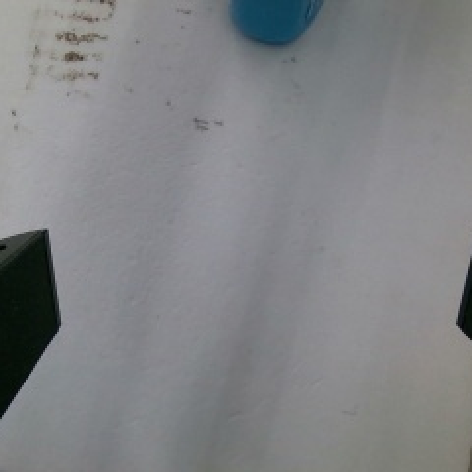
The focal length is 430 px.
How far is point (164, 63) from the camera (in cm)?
23.1
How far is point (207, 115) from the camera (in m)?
0.227
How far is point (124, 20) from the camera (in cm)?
23.4
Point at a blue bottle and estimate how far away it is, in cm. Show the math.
Pixel: (274, 20)
Opposite edges: (235, 22), (309, 22)
Apparent size = 309 - 235 = 74 px
True size ≈ 3.8 cm
Distance from the camera = focal length · true size / apparent size = 430 · 3.8 / 74 = 22.1 cm
